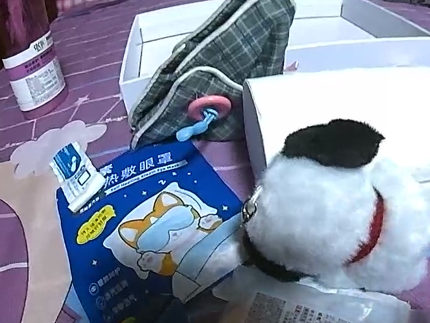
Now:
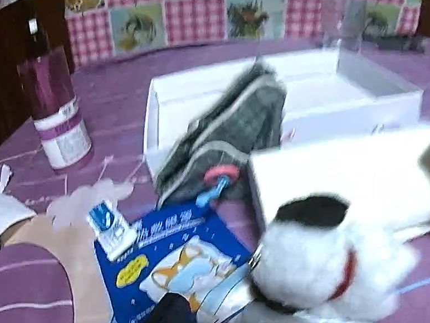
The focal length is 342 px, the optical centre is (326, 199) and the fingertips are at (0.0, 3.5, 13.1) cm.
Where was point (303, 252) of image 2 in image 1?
[319, 197]
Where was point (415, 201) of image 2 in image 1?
out of view
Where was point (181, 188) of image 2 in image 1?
[160, 122]
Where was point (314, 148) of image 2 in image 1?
[327, 76]
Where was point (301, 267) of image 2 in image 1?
[315, 217]
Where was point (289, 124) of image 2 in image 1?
[292, 56]
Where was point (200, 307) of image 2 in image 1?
[177, 270]
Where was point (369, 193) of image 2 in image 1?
[396, 131]
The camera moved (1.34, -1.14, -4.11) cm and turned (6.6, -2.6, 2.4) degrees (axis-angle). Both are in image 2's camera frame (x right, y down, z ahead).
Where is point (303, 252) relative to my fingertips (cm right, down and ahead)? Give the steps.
In image 1: (319, 197)
Lens distortion: small
Without the rotation = (319, 197) rotated by (-6.6, 2.6, -2.4) degrees = (335, 237)
Shift in x = 335 - 303 = 32 px
Pixels from centre = 335 - 326 = 9 px
Depth = (focal length * move right - pixels from centre * move ahead) / shift = (342 * 1.34 - 9 * (-4.11)) / 32 = (458.28 - (-36.99)) / 32 = 495.27 / 32 = 15.5 cm
Right of the camera = (x - centre x) * depth / focal length = (303 - 326) * 15.5 / 342 = -1.0 cm
Down from the camera = (y - centre y) * depth / focal length = (252 - 199) * 15.5 / 342 = 2.4 cm
From the fingertips = (right, down, depth) - fingertips = (-1.0, 2.4, 15.5) - (0.0, 3.5, 13.1) = (-1.0, -1.1, 2.4) cm
Between the fingers? no
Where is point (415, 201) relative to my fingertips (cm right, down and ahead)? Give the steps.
In image 1: out of view, so can't triangulate
Depth by eye: about 20.0 cm
Right of the camera = (x - centre x) * depth / focal length = (415 - 326) * 20.0 / 342 = 5.2 cm
Down from the camera = (y - centre y) * depth / focal length = (201 - 199) * 20.0 / 342 = 0.1 cm
From the fingertips = (right, down, depth) - fingertips = (5.2, 0.1, 20.0) - (0.0, 3.5, 13.1) = (5.2, -3.4, 6.9) cm
Between the fingers? no
